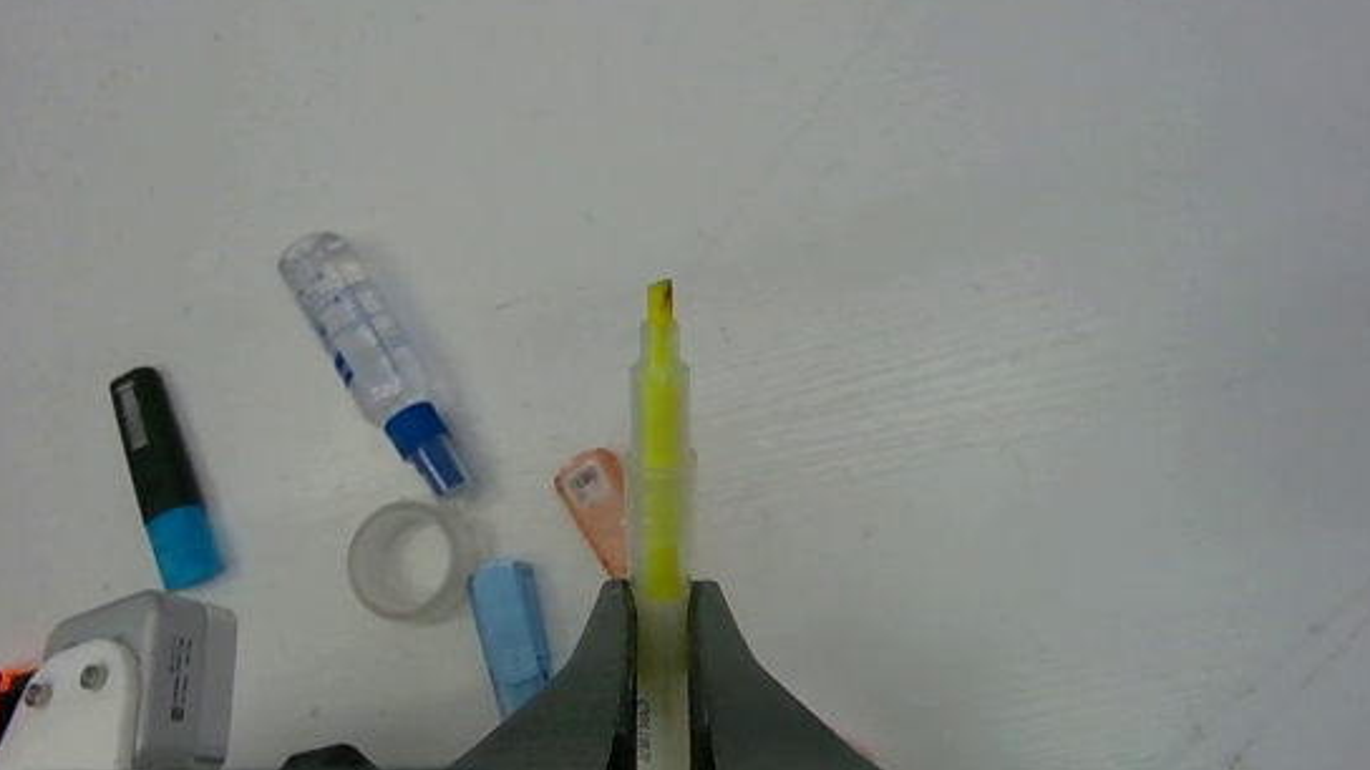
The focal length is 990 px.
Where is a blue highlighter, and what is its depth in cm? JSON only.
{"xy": [180, 529], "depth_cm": 43.6}
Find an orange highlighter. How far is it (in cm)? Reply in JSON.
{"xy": [593, 479], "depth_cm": 39.9}
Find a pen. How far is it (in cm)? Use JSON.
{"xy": [661, 378], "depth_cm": 12.6}
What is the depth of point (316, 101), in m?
0.463
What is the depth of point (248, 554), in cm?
44.4
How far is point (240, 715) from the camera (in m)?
0.436
